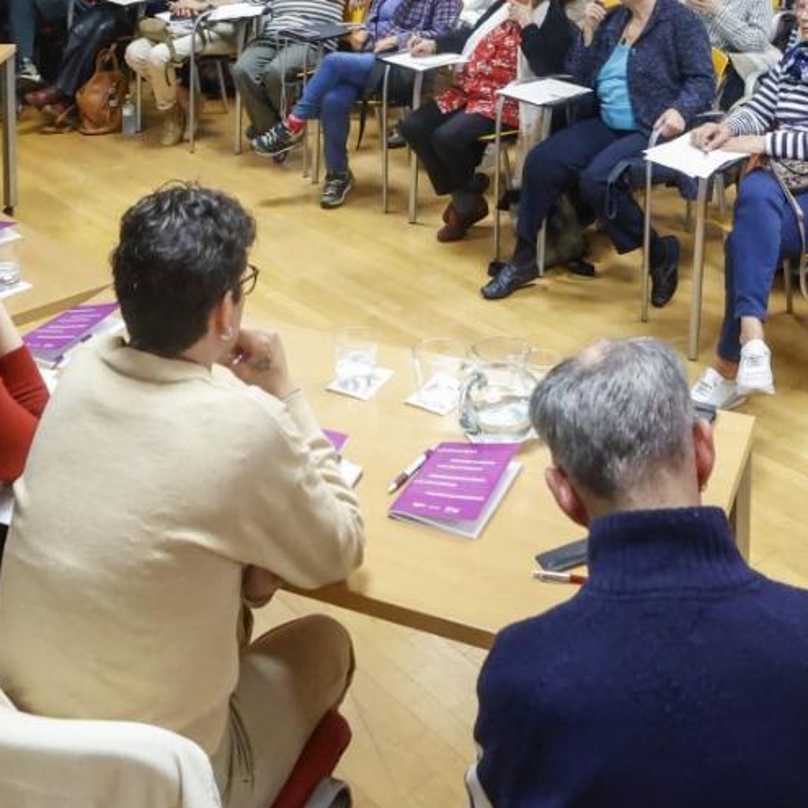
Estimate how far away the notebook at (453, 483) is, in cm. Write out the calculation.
Endpoints: (396, 489), (507, 489)
Physical span: about 18.1 cm
Apparent span = 507 - 396 = 111 px
Focal length: about 1540 px
Distance from the camera = focal length * physical span / apparent span = 1540 * 18.1 / 111 = 251.1 cm
